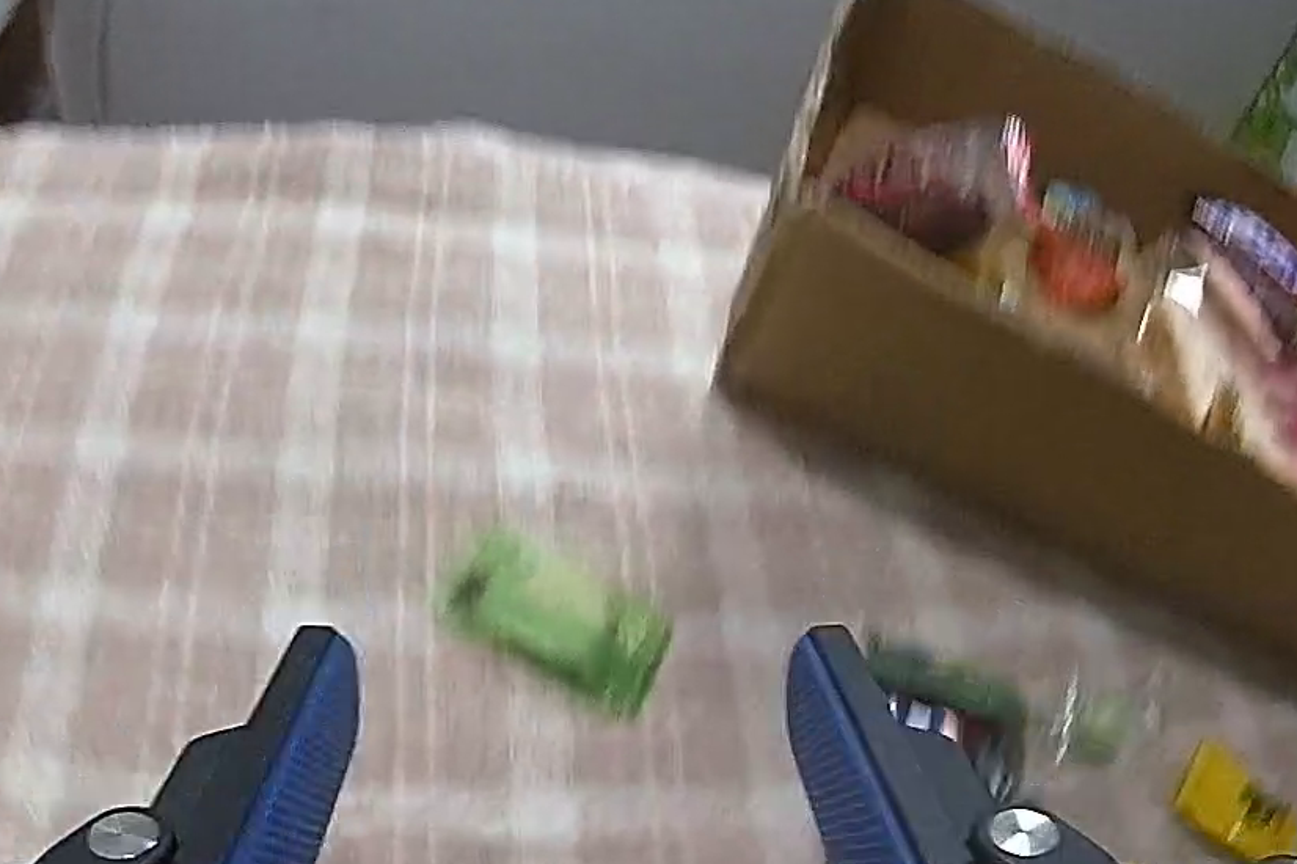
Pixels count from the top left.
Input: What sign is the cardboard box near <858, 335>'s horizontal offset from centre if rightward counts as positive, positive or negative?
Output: positive
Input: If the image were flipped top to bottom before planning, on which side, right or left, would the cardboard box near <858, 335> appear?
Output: right
